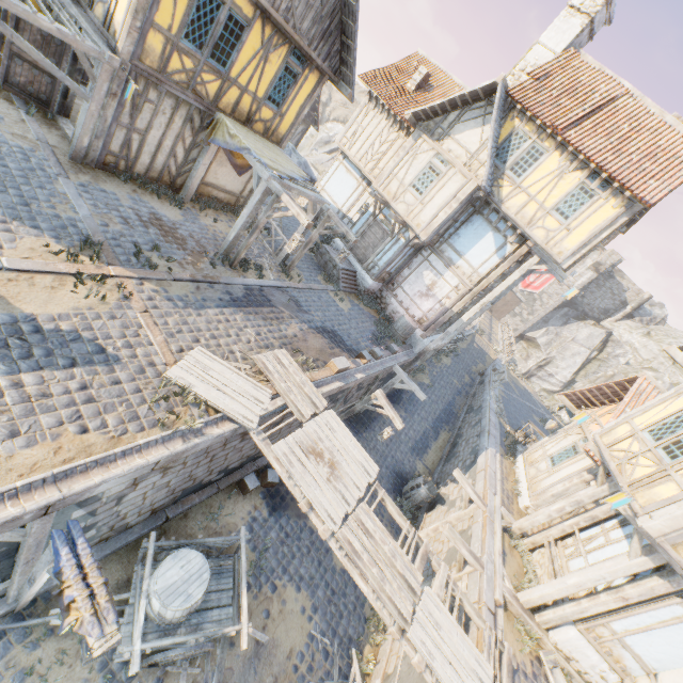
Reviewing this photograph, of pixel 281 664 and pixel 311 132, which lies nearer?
pixel 281 664

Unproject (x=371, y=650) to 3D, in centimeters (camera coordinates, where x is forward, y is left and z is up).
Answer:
(923, -82, -835)

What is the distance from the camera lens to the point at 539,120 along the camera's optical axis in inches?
503

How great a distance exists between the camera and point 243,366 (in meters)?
8.30

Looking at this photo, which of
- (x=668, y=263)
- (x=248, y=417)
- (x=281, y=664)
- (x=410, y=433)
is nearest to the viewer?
(x=248, y=417)

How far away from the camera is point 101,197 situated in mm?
9039

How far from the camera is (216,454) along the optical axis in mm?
7805

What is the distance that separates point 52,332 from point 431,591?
346 inches

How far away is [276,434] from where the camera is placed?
10.1 metres

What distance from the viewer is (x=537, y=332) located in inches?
1797

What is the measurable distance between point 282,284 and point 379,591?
31.1 ft

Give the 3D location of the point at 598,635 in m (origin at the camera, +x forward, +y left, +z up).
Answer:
(8.34, -6.27, -7.18)

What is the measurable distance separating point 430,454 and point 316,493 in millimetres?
12036

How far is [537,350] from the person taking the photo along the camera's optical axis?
149ft

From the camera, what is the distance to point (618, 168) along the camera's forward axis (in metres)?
12.0

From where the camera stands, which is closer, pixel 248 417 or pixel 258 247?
pixel 248 417

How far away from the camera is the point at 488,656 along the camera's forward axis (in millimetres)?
7199

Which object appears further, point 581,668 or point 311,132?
point 311,132

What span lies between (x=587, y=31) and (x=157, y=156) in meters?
17.4

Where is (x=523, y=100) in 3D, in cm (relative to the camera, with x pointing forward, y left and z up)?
(1302, -693, 917)

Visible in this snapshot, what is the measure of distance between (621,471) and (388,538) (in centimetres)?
606

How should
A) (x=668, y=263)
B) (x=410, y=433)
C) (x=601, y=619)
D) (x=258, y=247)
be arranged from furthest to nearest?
(x=668, y=263), (x=410, y=433), (x=258, y=247), (x=601, y=619)

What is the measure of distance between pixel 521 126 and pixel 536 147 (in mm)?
1059
